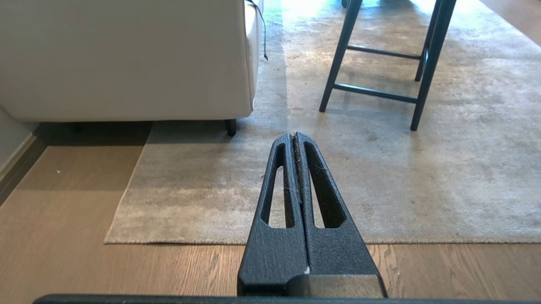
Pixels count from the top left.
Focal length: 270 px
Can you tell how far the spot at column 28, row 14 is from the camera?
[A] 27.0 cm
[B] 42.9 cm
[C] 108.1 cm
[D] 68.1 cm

[D] 68.1 cm

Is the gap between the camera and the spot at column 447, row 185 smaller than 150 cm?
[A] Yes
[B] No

[A] Yes

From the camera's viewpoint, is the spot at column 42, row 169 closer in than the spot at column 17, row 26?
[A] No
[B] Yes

[A] No

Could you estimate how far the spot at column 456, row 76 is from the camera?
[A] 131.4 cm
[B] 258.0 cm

[A] 131.4 cm

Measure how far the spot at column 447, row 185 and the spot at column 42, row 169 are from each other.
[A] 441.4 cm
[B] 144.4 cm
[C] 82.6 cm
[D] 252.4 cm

[B] 144.4 cm

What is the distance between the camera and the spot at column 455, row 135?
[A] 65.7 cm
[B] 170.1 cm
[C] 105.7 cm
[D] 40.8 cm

[C] 105.7 cm

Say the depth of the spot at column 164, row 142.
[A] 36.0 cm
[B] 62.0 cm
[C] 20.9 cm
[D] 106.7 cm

[D] 106.7 cm

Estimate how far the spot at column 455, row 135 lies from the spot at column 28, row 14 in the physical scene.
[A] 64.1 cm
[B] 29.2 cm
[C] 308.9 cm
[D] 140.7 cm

[D] 140.7 cm

